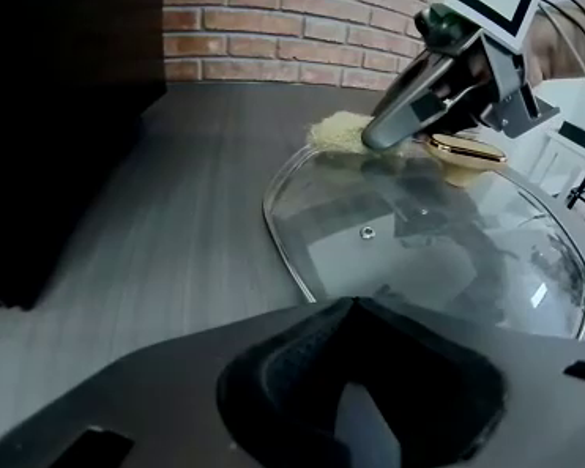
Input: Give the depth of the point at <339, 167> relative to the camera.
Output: 0.239 m.
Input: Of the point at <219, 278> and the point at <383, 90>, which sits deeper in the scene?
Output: The point at <383, 90>.
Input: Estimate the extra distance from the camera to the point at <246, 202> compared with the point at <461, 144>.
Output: 0.056 m.
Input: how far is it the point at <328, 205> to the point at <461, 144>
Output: 0.120 m.
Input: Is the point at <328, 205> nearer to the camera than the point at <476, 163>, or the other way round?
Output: The point at <476, 163>.
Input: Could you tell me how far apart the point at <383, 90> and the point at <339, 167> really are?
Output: 0.553 m.
